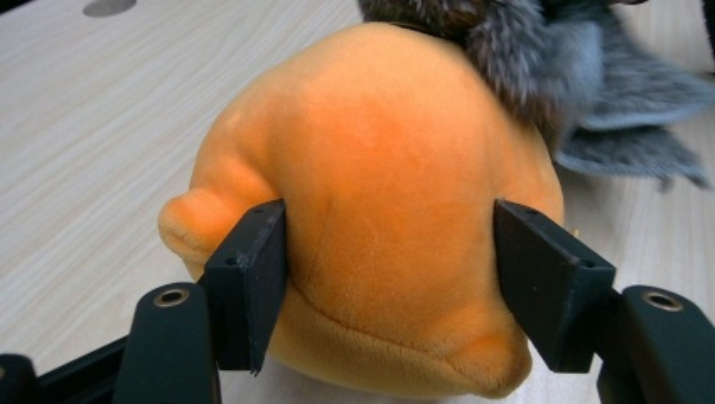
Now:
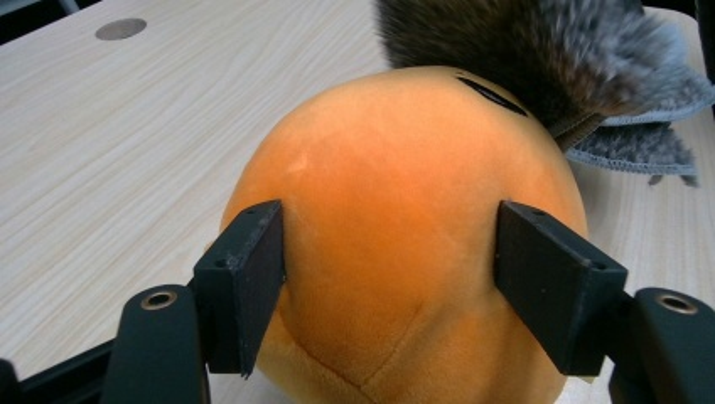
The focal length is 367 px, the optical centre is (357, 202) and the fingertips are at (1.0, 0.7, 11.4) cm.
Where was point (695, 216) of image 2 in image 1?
[703, 218]
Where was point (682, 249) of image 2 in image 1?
[686, 252]
